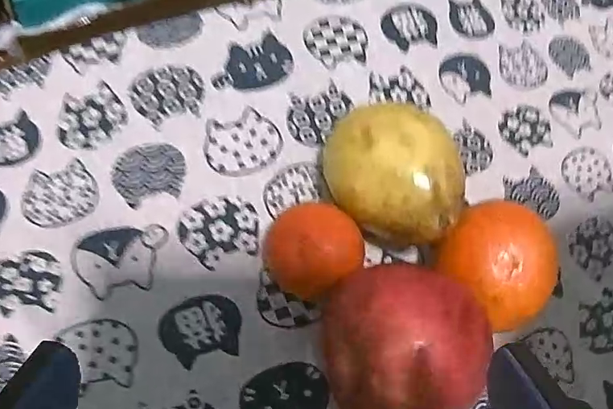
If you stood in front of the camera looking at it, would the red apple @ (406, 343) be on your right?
no
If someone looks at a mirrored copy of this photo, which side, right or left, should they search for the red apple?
left
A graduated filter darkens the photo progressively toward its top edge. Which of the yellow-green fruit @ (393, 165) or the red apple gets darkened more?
the yellow-green fruit
